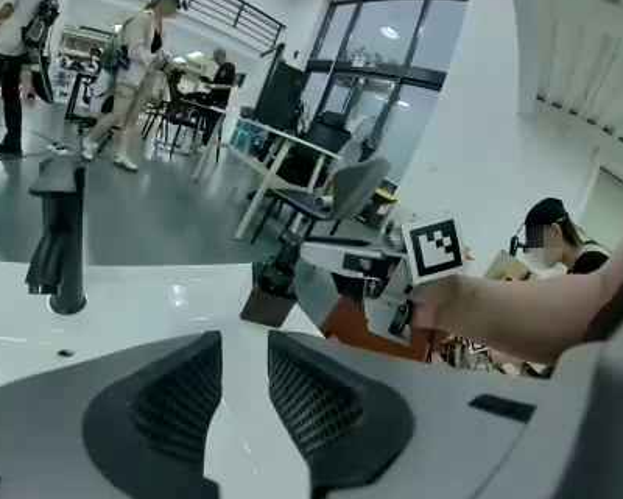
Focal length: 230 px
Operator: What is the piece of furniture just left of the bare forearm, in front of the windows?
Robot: A grey chair
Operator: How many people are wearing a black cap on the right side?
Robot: One
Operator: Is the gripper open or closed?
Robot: The gripper is open, with a gap between its two jaws.
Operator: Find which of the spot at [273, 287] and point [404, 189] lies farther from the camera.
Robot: Point [404, 189] is the farther one.
